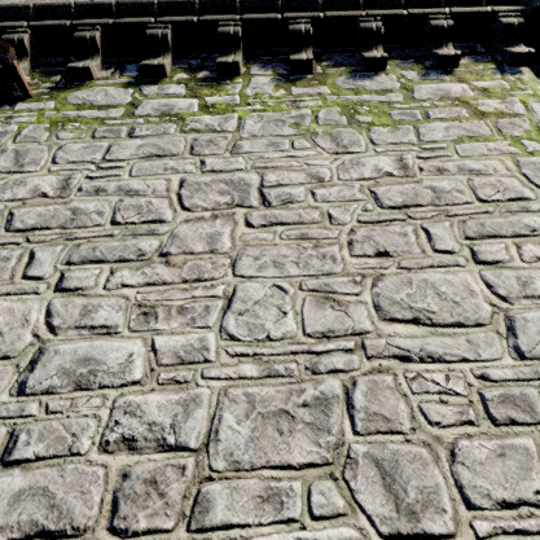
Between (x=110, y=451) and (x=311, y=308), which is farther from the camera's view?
(x=311, y=308)

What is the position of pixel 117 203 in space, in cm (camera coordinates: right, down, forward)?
(-148, -64, 419)

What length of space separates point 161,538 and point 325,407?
120cm

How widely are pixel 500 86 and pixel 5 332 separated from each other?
6102 millimetres

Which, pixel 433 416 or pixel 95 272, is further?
pixel 95 272

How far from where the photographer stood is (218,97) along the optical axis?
544 centimetres

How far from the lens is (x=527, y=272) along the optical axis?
3299 mm

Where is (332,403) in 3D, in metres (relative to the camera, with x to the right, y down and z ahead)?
(0.42, 0.89, 2.72)

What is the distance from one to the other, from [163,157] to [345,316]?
2785 millimetres

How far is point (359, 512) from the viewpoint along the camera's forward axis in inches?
90.2

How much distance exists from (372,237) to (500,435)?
1.86m

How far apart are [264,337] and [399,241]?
1.51 meters

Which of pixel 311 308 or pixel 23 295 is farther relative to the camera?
pixel 23 295

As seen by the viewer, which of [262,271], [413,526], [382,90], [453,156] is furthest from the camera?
[382,90]

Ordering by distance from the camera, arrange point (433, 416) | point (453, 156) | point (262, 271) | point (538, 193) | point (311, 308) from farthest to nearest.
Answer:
point (453, 156) > point (538, 193) > point (262, 271) > point (311, 308) > point (433, 416)

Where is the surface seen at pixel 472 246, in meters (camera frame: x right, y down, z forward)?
(1.78, -0.20, 3.52)

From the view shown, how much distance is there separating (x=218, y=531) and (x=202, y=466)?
1.20ft

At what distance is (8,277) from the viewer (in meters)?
3.65

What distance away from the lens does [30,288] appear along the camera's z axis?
3555 mm

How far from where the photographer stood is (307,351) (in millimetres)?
2980

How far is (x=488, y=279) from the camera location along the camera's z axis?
3.28 metres

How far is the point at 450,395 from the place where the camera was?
268 cm

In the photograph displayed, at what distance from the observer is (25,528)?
7.85 ft
